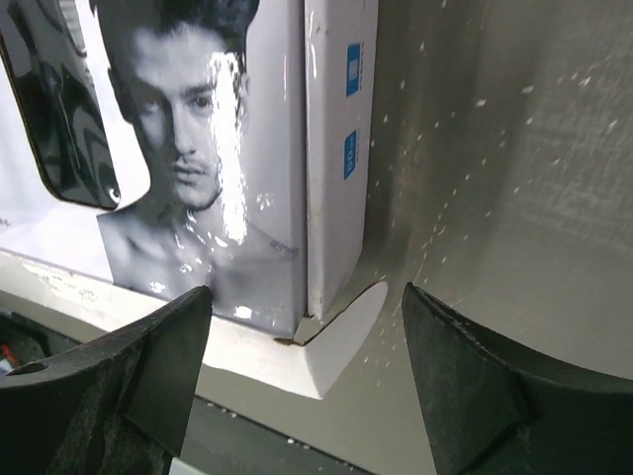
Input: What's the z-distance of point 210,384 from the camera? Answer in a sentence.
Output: Along the camera's viewing axis, point 210,384 is 32.2cm out.
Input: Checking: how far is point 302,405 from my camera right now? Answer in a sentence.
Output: Looking through the camera, point 302,405 is about 28.5cm away.
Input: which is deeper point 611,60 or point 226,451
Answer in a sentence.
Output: Between point 611,60 and point 226,451, the greater distance from the camera belongs to point 226,451.
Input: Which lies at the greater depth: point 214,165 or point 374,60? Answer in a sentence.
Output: Seen from the camera, of point 214,165 and point 374,60 the further one is point 374,60.
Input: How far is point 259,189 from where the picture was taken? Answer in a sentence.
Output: From the viewpoint of this photo, point 259,189 is 12.3cm away.
